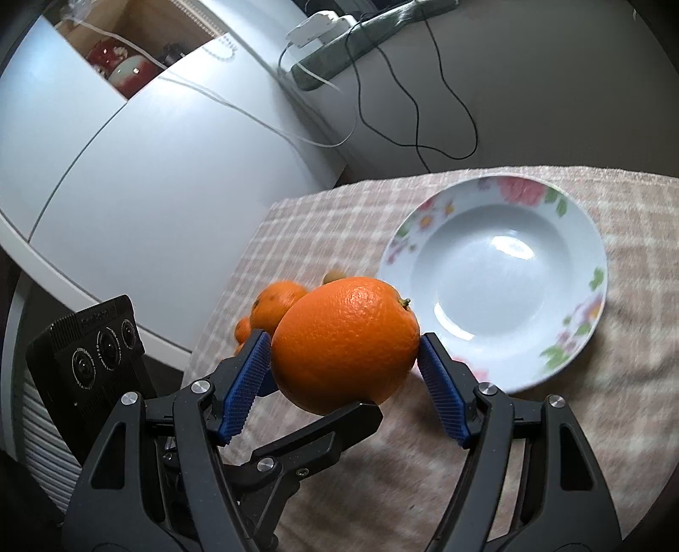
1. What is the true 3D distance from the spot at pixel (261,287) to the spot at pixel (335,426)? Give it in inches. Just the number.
12.7
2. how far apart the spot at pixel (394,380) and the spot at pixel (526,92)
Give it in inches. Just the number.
21.1
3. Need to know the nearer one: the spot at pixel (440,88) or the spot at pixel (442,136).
spot at pixel (440,88)
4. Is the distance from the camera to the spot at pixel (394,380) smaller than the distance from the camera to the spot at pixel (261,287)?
Yes
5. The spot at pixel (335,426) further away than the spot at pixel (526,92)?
No
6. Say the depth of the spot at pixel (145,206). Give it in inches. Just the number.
14.2
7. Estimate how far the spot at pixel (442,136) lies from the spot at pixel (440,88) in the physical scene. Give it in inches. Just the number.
4.7
